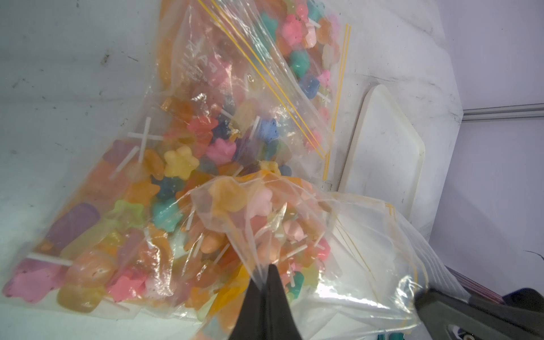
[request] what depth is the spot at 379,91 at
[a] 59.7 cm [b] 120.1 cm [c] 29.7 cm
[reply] c
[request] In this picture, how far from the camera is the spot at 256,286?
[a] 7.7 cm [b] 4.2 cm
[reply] a
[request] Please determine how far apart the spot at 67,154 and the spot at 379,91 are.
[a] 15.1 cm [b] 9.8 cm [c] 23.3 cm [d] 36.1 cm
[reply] d
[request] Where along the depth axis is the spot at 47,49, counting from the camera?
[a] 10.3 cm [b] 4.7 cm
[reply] a
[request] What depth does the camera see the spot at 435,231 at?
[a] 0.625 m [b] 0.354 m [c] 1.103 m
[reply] a
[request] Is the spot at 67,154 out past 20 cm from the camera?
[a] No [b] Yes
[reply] a
